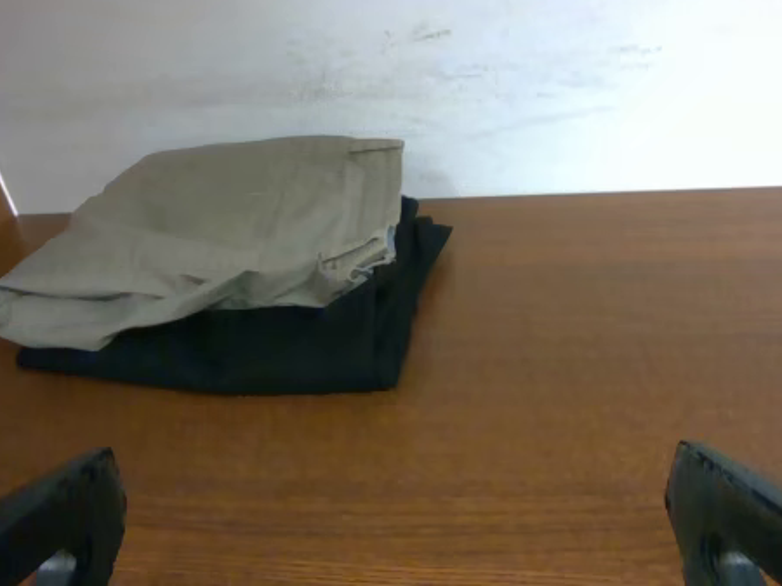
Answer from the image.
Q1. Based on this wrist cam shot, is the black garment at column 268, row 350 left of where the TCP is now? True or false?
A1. True

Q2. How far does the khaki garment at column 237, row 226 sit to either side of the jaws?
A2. Left by 12.7 centimeters

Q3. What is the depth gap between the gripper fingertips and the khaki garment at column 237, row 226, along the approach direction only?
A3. Around 34.1 centimeters

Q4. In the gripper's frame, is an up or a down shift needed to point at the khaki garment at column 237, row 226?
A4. Down

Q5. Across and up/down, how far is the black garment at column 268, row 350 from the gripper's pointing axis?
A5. Left by 8.5 centimeters / down by 13.2 centimeters

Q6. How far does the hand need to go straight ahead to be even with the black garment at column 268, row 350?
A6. Around 23.4 centimeters

